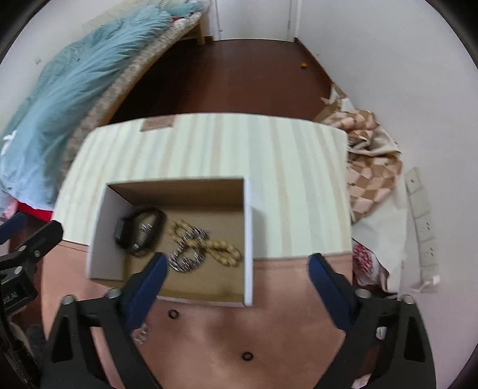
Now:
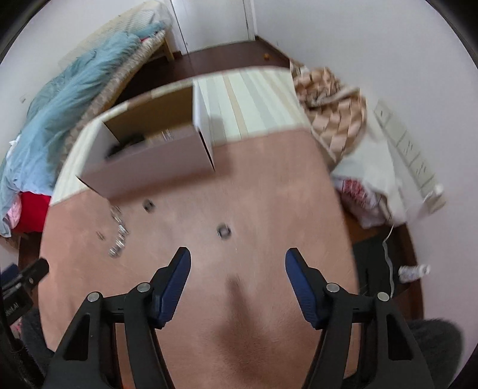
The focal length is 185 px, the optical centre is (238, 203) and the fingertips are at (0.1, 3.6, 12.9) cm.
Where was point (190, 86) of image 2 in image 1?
[241, 178]
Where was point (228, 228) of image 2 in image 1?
[251, 355]
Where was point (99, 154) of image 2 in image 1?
[108, 233]
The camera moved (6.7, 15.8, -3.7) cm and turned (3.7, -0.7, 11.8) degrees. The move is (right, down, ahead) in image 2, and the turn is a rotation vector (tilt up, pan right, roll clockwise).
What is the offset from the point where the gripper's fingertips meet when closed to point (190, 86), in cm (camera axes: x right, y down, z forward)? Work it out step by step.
Same point in image 1: (241, 178)
Lens distortion: too large to triangulate
Depth by eye ≈ 22.3 cm
Right of the camera ≈ -6.9 cm
Down from the camera ≈ -16.9 cm
Offset = (right, down, depth) - fingertips = (-6.9, -16.9, 22.3) - (0.1, 3.6, 12.9) = (-7.0, -20.5, 9.4) cm
Would closing now pinch that exact spot? no
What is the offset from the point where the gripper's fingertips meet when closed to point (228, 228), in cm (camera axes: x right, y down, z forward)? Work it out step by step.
Same point in image 1: (251, 355)
Lens distortion: too large to triangulate
Depth by eye ≈ 19.3 cm
Right of the camera = (x - centre x) × depth / focal length = (228 - 238) × 19.3 / 185 = -1.0 cm
Down from the camera = (y - centre y) × depth / focal length = (228 - 203) × 19.3 / 185 = 2.6 cm
Offset = (right, down, depth) - fingertips = (-1.0, 2.6, 19.3) - (0.1, 3.6, 12.9) = (-1.1, -1.0, 6.4) cm
Would closing now pinch that exact spot? no
